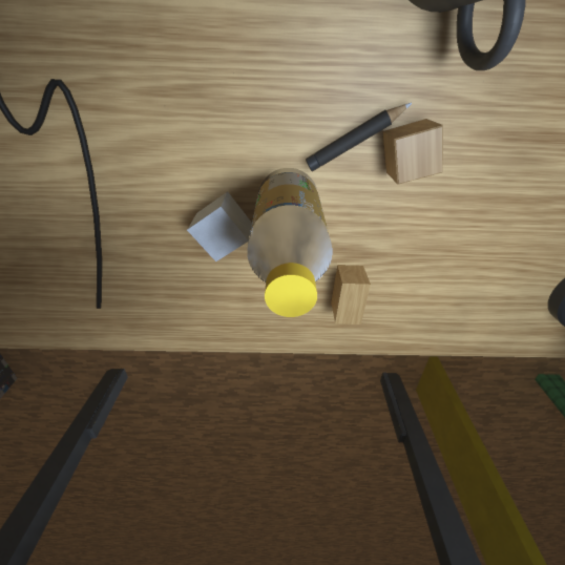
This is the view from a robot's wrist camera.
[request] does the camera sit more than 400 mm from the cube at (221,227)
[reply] no
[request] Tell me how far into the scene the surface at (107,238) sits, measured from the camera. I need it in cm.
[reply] approx. 33.9 cm
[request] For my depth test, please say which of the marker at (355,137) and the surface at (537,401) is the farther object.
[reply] the surface at (537,401)
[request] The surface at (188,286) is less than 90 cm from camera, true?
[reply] yes
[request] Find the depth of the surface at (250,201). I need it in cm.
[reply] approx. 31.5 cm
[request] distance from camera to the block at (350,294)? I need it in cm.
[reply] approx. 33.3 cm
